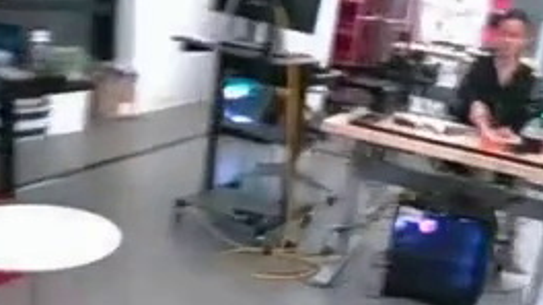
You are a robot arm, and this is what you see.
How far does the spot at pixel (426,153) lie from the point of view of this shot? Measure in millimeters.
The spot at pixel (426,153) sits about 2425 millimeters away.

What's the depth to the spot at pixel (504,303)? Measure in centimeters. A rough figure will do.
The camera is 313 centimeters from the spot at pixel (504,303).

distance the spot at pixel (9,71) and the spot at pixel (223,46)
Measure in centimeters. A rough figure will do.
Roughly 100 centimeters in a straight line.

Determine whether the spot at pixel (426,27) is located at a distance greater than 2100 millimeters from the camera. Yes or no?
yes

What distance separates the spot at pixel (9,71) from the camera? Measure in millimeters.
Approximately 2846 millimeters.

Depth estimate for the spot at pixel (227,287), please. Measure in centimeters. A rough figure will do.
Estimated at 298 centimeters.

